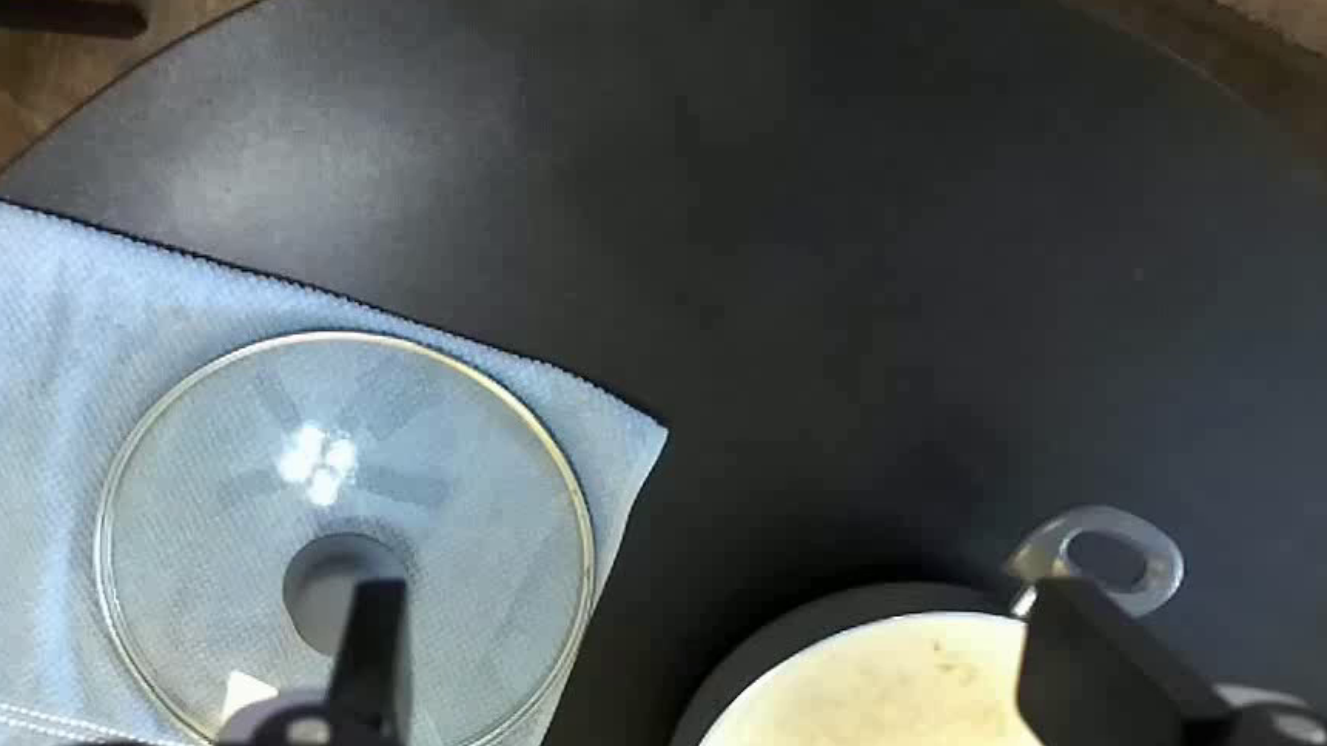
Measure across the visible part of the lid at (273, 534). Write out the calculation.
Actual span ~ 26.5 cm
Edge pixels: (100, 514), (593, 571)
Span in the image = sqrt((593 - 100)**2 + (571 - 514)**2) = 496 px
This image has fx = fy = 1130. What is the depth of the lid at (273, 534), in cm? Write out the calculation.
Depth = focal length * actual span / span in the image = 1130 * 26.5 / 496 = 60.4 cm
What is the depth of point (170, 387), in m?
0.57
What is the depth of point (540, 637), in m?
0.63
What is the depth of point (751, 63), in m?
0.53
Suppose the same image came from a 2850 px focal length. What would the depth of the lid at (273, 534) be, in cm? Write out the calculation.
Depth = focal length * actual span / span in the image = 2850 * 26.5 / 496 = 152.3 cm
